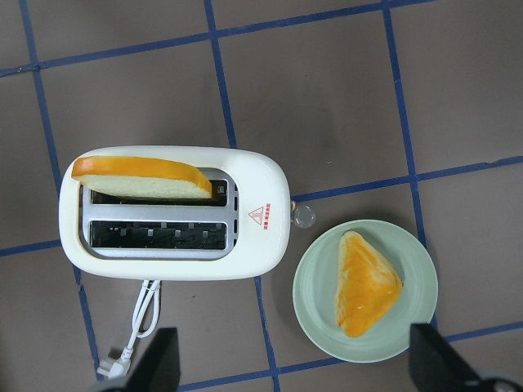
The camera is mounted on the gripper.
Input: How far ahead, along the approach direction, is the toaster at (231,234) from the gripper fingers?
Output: 206 millimeters
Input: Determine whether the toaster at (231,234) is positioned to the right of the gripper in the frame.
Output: no
